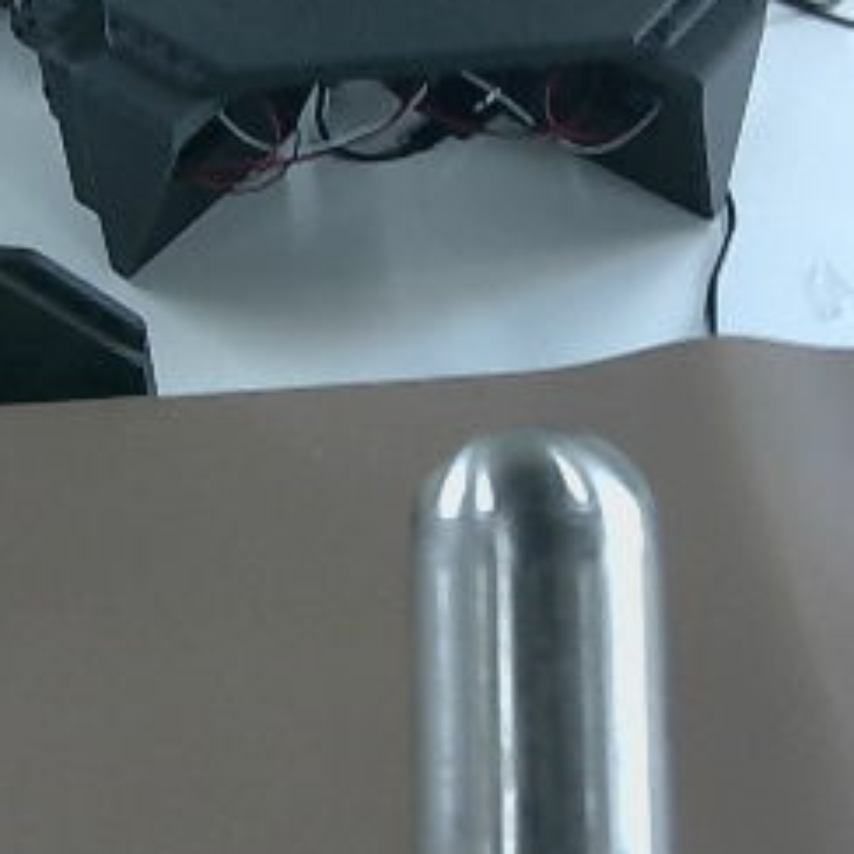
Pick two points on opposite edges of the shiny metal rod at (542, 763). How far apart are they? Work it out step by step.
Actual span ≈ 2.0 cm
Opposite edges: (420, 766), (661, 761)
Apparent span = sqrt((661 - 420)^2 + (766 - 761)^2) = 241 px
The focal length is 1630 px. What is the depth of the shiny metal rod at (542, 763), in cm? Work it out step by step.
Depth = focal length * actual span / apparent span = 1630 * 2.0 / 241 = 13.5 cm
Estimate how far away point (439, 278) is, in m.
0.698
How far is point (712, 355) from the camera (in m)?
0.535
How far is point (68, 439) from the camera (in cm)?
51.7
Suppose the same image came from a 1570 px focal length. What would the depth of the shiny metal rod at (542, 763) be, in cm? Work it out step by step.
Depth = focal length * actual span / apparent span = 1570 * 2.0 / 241 = 13.0 cm
